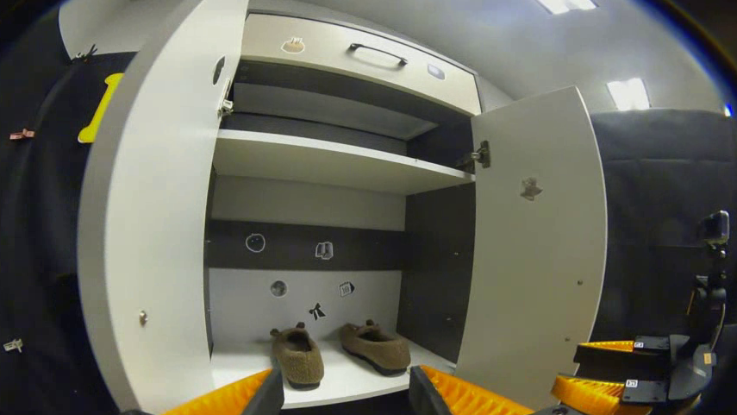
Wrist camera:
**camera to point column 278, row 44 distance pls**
~39.7 cm

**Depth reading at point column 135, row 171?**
~9.8 cm

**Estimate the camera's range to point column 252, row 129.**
~60.8 cm

